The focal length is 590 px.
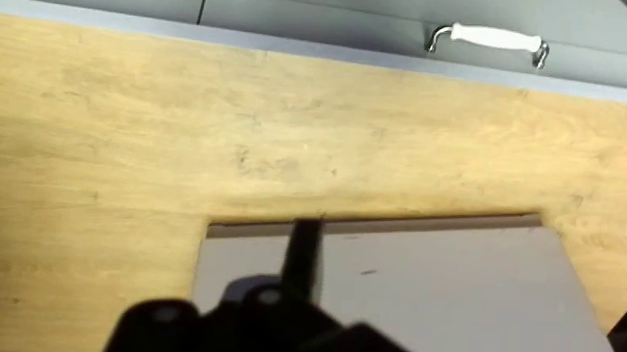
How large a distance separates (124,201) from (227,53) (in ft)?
0.740

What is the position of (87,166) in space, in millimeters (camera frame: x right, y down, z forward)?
(-243, -9, 653)

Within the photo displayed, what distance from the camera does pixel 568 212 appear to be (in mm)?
725

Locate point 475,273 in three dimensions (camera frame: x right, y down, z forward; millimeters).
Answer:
(190, 115, 672)

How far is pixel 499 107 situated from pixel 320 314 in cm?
56.5

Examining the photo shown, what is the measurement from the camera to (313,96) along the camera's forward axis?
0.611 m

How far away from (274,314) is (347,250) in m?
0.573

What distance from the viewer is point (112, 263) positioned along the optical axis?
2.461ft

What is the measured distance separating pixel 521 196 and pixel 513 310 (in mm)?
145

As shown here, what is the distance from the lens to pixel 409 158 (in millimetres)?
663

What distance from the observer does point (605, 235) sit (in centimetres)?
75.4

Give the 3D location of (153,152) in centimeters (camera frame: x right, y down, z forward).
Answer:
(-17.1, -2.5, 64.5)

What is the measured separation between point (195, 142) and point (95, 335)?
0.373 m

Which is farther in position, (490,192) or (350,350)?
(490,192)

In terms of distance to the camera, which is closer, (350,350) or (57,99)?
(350,350)

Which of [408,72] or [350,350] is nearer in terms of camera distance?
[350,350]

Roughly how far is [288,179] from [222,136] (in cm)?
9.1

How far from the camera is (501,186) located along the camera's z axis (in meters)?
0.695

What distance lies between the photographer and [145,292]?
2.581ft

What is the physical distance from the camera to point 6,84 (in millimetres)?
590

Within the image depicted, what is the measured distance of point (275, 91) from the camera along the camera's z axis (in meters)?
0.605
